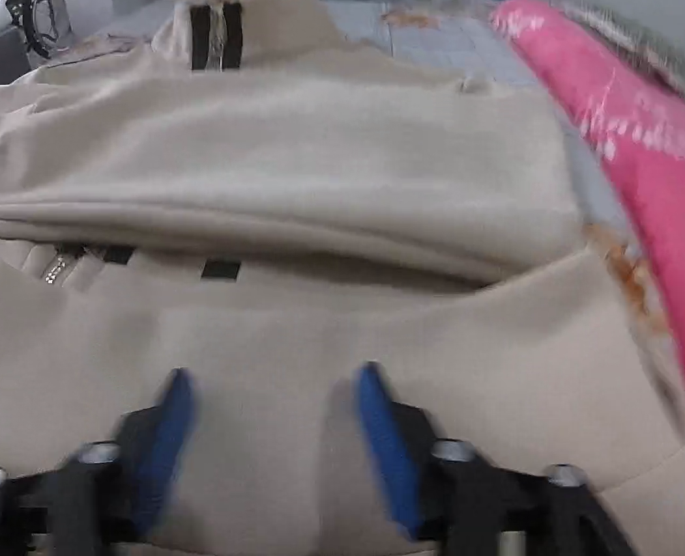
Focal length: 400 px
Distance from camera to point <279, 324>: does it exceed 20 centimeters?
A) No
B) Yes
A)
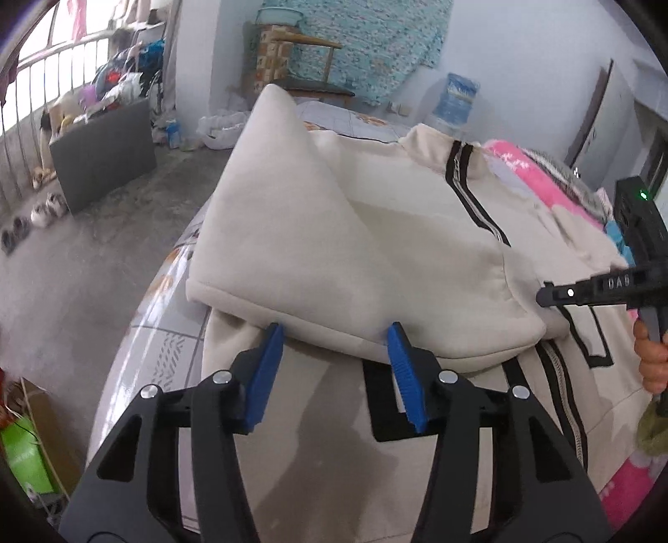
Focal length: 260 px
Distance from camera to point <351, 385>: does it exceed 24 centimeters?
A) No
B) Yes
A)
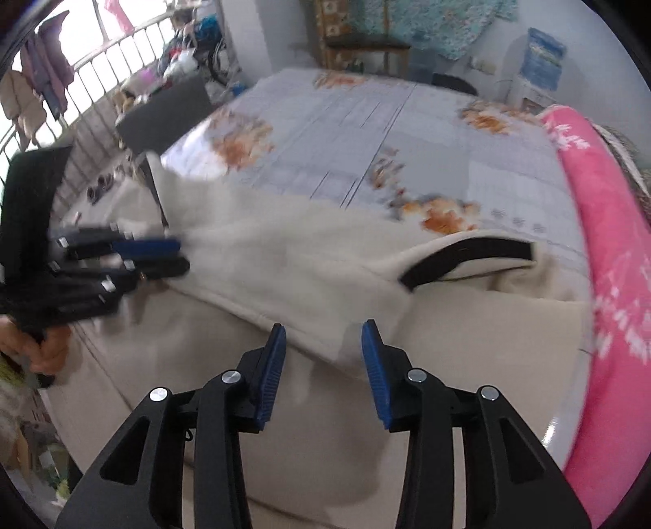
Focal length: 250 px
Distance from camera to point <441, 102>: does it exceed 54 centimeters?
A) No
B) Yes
A)
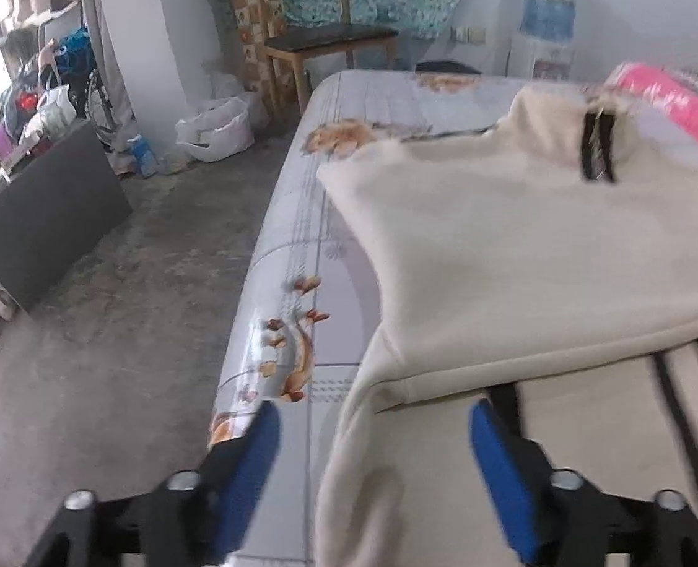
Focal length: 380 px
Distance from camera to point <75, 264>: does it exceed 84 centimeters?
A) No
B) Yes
B)
